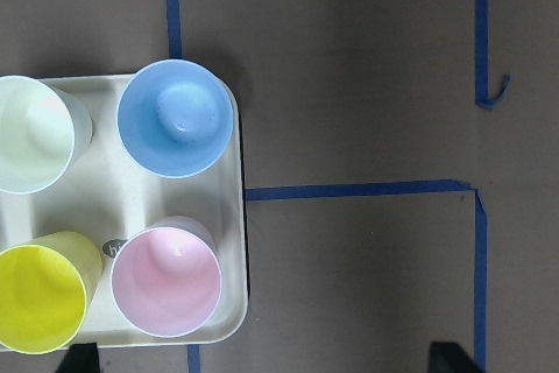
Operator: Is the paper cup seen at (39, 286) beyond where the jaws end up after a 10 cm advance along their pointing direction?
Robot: yes
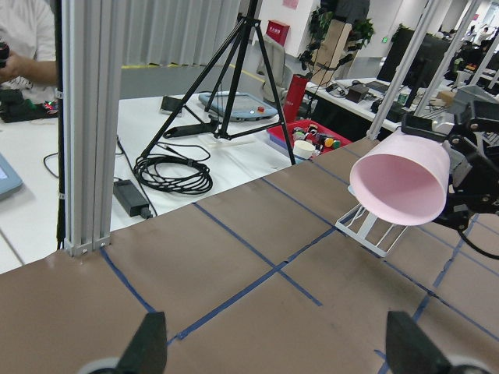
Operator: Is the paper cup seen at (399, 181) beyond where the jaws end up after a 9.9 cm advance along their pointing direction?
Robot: yes
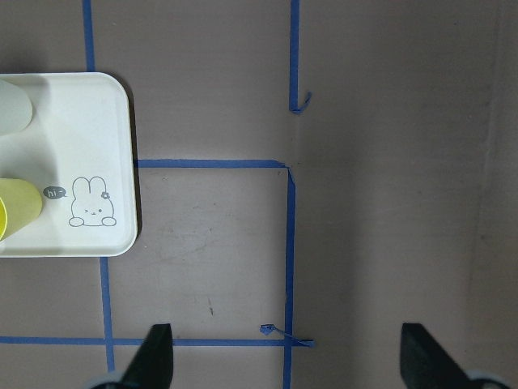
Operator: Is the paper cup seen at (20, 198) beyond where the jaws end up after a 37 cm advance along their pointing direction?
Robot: no
